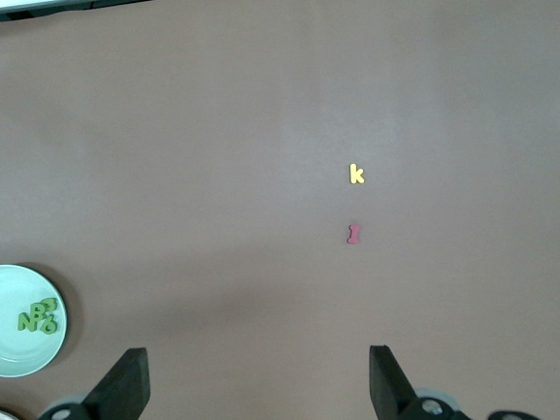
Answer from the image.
Looking through the camera, the spot at 89,364 is about 0.675 m away.
The estimated depth of the spot at 308,300 from the camera is 0.663 m.
The spot at 249,206 has a depth from the camera of 0.658 m.
The spot at 299,379 has a depth from the camera of 0.671 m.
The depth of the spot at 154,157 is 0.657 m.
The z-distance from the camera to the spot at 78,146 is 0.658 m.
